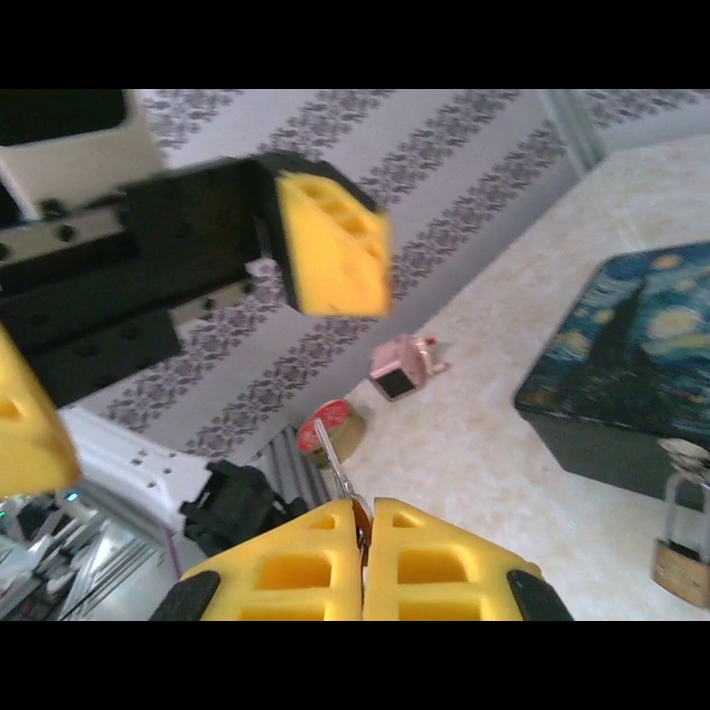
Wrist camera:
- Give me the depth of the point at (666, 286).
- roughly 31.6 centimetres
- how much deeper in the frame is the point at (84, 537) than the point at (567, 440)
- roughly 80.0 centimetres
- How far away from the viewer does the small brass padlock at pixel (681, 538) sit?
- roughly 27.5 centimetres
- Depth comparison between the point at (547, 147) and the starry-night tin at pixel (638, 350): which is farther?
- the point at (547, 147)
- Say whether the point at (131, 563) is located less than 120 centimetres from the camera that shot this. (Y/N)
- Y
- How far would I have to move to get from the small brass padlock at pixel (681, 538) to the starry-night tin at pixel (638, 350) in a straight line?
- roughly 12.3 centimetres
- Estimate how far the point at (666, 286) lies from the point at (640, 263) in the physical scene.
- roughly 4.4 centimetres
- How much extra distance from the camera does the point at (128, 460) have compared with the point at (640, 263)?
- roughly 6.1 centimetres
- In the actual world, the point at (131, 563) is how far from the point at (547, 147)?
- roughly 106.9 centimetres
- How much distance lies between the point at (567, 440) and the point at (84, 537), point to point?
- roughly 123.5 centimetres
